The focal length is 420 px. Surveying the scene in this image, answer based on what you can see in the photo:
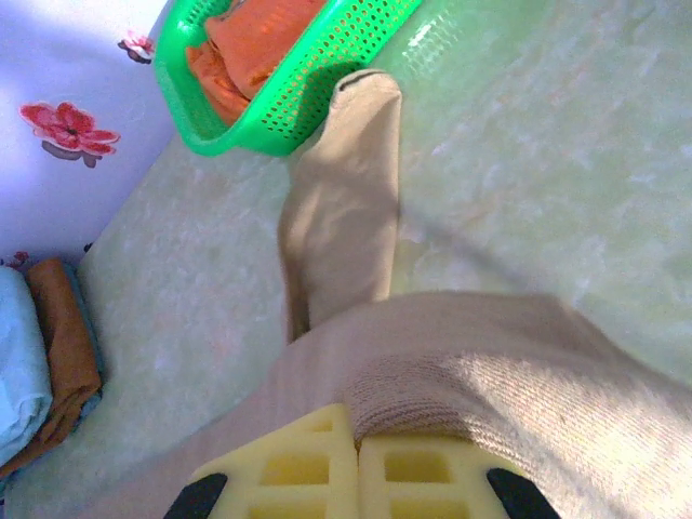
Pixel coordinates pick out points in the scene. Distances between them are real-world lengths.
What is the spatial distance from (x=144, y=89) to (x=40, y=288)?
1.144 ft

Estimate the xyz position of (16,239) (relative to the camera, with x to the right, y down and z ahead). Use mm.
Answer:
(-533, -33, 668)

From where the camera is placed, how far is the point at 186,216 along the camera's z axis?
0.560 metres

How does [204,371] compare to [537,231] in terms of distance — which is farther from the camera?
[204,371]

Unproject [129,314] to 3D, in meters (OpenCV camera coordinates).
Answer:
(-0.311, 0.076, 0.592)

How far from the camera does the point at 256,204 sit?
0.477 meters

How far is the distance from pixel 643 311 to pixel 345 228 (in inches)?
9.23

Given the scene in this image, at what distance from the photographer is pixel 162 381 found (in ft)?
1.669

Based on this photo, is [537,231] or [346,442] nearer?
[346,442]

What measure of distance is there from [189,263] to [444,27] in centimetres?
39.0

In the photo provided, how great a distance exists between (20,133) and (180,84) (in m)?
0.266

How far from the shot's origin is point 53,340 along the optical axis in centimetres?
59.1

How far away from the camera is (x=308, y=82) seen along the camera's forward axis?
0.380 m

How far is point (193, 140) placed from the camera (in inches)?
15.85

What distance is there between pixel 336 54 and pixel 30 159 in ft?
1.608

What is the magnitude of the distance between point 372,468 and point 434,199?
11.67 inches

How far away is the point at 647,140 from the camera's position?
261 millimetres

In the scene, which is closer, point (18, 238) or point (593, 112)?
point (593, 112)

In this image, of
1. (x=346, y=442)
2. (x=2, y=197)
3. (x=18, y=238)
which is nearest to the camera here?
(x=346, y=442)

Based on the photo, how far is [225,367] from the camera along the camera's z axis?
447mm

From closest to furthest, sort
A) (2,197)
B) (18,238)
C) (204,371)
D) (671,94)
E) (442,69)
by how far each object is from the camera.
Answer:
(671,94), (442,69), (204,371), (2,197), (18,238)

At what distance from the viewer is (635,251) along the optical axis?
0.827 feet

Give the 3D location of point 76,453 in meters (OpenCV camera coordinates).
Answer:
(-0.390, 0.276, 0.595)
